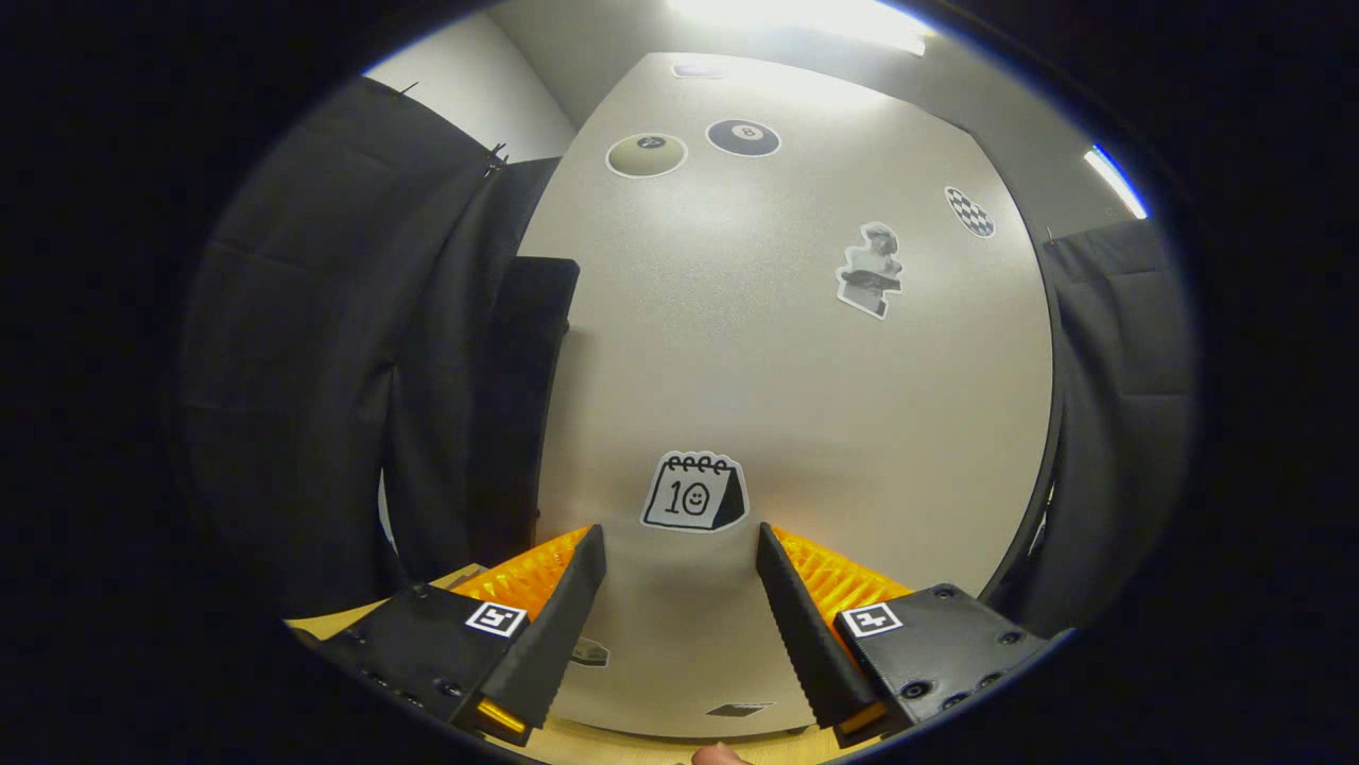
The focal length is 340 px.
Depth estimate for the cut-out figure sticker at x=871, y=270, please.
I'd say 6.0 inches.
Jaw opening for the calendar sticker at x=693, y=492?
1.7 inches
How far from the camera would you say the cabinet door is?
Maybe 5.9 inches.
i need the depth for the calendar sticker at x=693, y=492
It's roughly 5.7 inches from the lens.
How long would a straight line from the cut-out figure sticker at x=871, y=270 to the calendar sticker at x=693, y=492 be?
Roughly 6.3 inches in a straight line.
